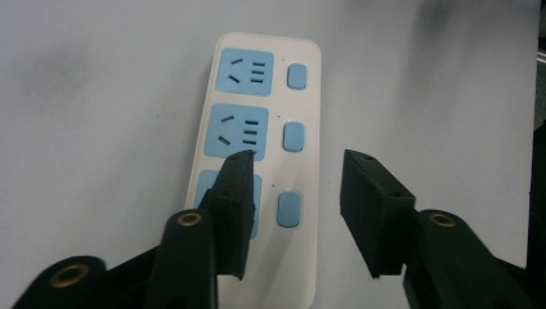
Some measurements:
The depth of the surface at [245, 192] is 8.5 cm.
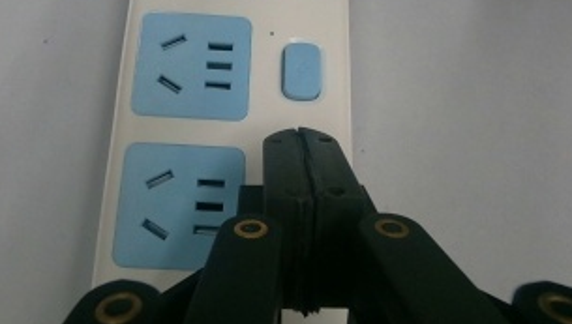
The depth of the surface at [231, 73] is 12.2 cm.
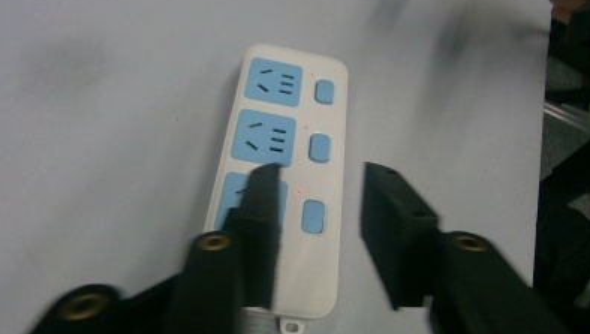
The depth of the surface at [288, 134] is 19.4 cm.
